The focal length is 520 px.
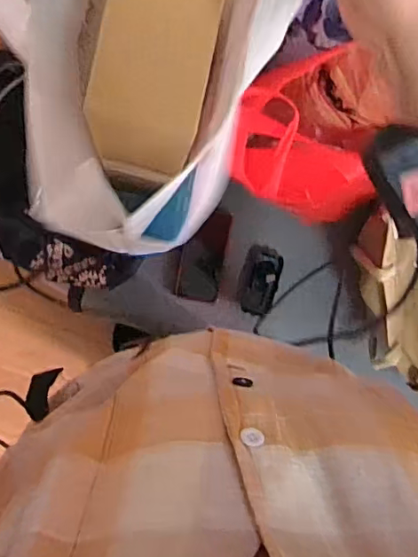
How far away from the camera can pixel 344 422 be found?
11.40 inches

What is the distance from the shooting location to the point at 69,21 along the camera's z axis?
0.433m

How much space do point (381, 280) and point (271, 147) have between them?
32.0cm

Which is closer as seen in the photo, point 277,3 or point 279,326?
point 277,3

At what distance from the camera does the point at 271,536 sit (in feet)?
0.777

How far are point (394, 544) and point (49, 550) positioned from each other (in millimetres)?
148

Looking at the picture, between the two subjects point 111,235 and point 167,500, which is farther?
point 111,235

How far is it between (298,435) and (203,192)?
8.98 inches

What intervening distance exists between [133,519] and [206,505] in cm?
3.4

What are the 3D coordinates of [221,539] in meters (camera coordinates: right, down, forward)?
(0.005, 0.116, 0.236)

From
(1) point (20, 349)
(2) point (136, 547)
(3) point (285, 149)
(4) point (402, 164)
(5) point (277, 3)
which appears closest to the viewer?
(2) point (136, 547)

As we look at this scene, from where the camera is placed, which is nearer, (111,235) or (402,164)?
(402,164)

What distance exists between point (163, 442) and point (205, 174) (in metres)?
0.238

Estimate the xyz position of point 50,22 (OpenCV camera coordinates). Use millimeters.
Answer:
(-129, -208, 417)

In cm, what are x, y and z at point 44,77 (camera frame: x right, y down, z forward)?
(-13.2, -16.2, 41.5)

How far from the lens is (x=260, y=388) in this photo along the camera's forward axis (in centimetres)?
31.4

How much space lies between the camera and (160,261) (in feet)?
2.984

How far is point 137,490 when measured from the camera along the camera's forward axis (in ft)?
0.795

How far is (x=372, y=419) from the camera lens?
29.3 cm

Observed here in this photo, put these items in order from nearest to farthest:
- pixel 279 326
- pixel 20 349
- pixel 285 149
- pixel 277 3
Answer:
pixel 277 3 → pixel 285 149 → pixel 279 326 → pixel 20 349

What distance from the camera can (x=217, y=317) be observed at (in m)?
0.925

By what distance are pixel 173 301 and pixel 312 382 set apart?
1.980 feet

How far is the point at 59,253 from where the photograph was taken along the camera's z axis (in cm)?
83.7
